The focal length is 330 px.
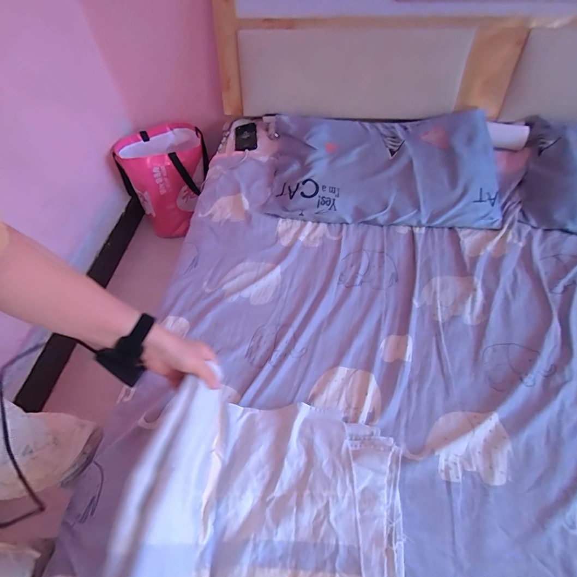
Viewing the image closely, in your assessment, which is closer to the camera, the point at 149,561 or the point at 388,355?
the point at 149,561

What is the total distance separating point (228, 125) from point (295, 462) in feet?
4.00

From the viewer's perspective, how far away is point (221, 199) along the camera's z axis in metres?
1.06

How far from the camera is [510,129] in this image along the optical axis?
112.7 centimetres

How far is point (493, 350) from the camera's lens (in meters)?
0.75

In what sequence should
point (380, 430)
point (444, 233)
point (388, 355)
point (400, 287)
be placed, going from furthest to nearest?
point (444, 233) > point (400, 287) > point (388, 355) > point (380, 430)

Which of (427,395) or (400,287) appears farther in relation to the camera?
(400,287)

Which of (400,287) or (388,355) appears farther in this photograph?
(400,287)

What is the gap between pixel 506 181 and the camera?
108.6 cm

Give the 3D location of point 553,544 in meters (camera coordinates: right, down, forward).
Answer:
(0.445, 0.429, 0.547)

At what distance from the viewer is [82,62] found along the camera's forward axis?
1.25m

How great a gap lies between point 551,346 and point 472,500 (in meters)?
0.40

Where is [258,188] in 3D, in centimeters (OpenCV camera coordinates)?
(-9.9, -32.7, 107.1)

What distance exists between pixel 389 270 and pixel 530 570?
63.5cm

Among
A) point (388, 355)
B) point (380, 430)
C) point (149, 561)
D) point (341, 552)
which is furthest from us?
point (388, 355)

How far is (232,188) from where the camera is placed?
1.06m

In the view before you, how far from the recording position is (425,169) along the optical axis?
3.383 feet

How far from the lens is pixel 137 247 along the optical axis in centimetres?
153.4

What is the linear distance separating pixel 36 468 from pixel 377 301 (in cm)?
75.8

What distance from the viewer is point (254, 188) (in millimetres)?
1076

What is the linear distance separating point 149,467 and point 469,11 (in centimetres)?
144.8

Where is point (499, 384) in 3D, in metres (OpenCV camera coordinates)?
(0.456, 0.208, 0.704)

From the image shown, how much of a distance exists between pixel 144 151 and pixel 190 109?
28.5 centimetres
